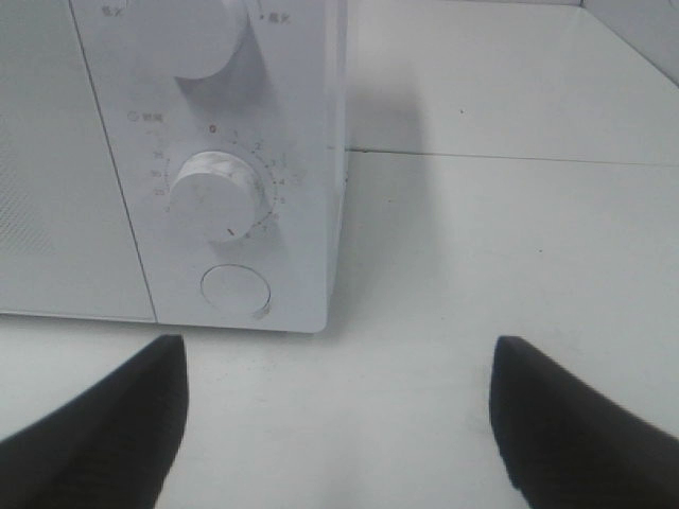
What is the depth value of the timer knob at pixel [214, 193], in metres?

Approximately 0.219 metres

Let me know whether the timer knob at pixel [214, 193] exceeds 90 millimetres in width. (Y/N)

N

